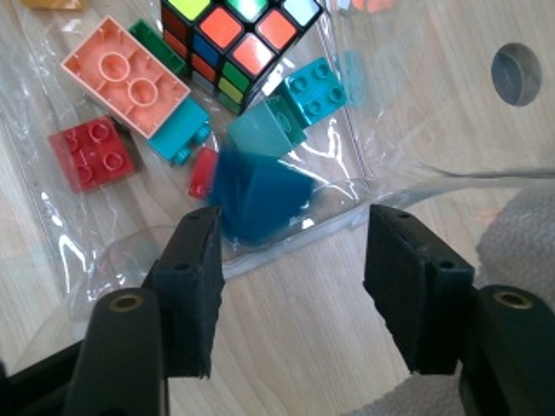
Input: Of the red brick at pixel x=92, y=155 or the teal studded brick at pixel x=316, y=91, which one would someone be wrong to call the one on the right in this photo?
A. the teal studded brick B. the red brick
Output: B
Input: Which side of the image centre is crowded by the red brick at pixel x=92, y=155, left or right?
A. right B. left
Output: B
Input: Would it be a mistake to describe the salmon two-stud brick at pixel x=127, y=78 as being to the left of the blue block at pixel x=261, y=203 in this photo?
A. yes B. no
Output: B
Input: Which is horizontally closer to the left edge of the image, the blue block at pixel x=261, y=203 or the salmon two-stud brick at pixel x=127, y=78?
A. the blue block B. the salmon two-stud brick
Output: B
Input: If detections are sorted by top-left-origin y in ascending order, which comes first, the red brick at pixel x=92, y=155 or the salmon two-stud brick at pixel x=127, y=78?
A. the red brick B. the salmon two-stud brick
Output: B
